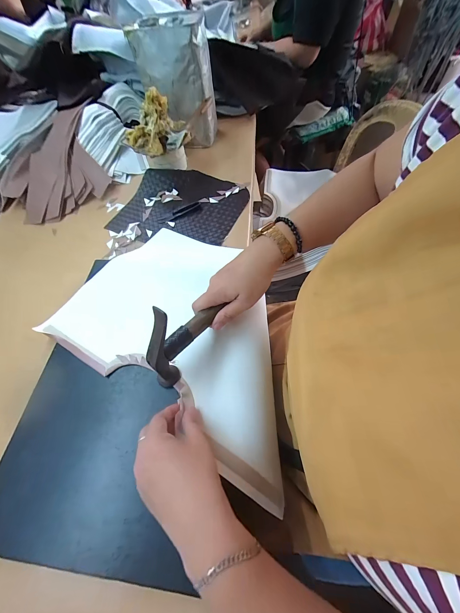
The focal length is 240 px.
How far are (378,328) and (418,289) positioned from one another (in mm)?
34

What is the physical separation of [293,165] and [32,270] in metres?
1.395

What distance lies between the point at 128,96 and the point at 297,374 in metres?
0.818

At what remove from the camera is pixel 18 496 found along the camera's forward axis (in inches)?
10.91

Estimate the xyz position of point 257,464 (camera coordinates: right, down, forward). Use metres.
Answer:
(0.033, 0.186, 0.287)

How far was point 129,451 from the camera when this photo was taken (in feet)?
0.967

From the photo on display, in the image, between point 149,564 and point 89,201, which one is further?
point 89,201

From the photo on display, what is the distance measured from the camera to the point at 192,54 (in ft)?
1.631

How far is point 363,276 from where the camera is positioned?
7.07 inches

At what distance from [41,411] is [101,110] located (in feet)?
2.287

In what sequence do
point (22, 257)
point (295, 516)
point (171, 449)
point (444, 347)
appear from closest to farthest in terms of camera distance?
point (444, 347)
point (171, 449)
point (295, 516)
point (22, 257)

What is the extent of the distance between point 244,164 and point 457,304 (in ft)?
2.212

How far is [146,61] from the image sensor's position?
50.8cm

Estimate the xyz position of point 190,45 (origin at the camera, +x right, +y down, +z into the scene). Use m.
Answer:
(-0.079, -0.519, 0.482)

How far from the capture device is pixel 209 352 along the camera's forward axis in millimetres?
348

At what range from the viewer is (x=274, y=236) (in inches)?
12.26

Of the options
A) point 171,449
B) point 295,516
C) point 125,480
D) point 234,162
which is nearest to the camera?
point 171,449

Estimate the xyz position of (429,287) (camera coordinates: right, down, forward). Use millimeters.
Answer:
(118, -12, 143)

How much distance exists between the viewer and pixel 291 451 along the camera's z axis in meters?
0.336

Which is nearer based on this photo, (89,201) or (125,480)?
(125,480)

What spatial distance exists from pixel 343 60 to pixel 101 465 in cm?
135.0

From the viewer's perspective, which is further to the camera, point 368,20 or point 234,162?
point 368,20

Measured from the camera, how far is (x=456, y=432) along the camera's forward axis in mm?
115
